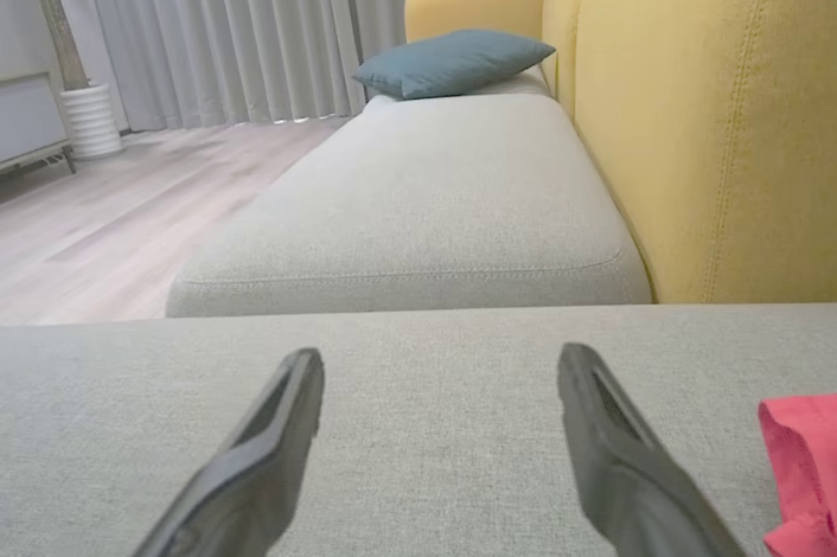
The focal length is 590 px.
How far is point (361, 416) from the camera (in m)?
0.328
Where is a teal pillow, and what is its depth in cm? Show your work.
Pixel: (445, 65)
Opposite edges: (366, 85), (541, 42)
Apparent span = sqrt((541 - 366)**2 + (85 - 42)**2) = 180 px
Actual span ~ 53.4 cm
Distance from the camera = focal length * actual span / apparent span = 590 * 53.4 / 180 = 175.0 cm
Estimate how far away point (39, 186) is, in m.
2.780
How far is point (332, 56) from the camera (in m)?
3.625
